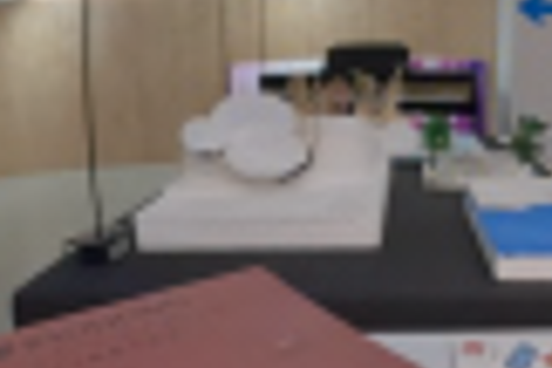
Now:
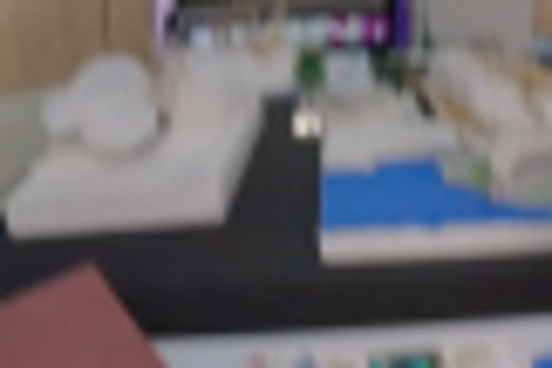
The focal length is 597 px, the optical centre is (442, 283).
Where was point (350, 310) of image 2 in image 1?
[528, 328]
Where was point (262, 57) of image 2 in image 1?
[380, 124]
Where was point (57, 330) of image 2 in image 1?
[233, 313]
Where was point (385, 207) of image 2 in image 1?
[551, 238]
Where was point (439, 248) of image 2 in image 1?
out of view
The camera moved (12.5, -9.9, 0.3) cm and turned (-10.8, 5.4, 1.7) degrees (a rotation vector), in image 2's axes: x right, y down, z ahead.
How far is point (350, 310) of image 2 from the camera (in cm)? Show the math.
In image 1: (528, 328)
Lens distortion: small
Without the rotation = (528, 328) rotated by (10.8, -5.4, -1.7) degrees = (471, 213)
Parallax in x = 471 − 350 = 121 px
Pixels from centre = 471 − 442 = 29 px
Depth = (focal length × move right − pixels from centre × move ahead) / parallax = (597 × 12.5 − 29 × 0.3) / 121 = (7462.5 − 8.7) / 121 = 7453.8 / 121 = 61.6 cm
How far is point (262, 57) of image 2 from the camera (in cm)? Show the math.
In image 1: (380, 124)
Lens distortion: too large to triangulate
Estimated depth ≈ 127.6 cm
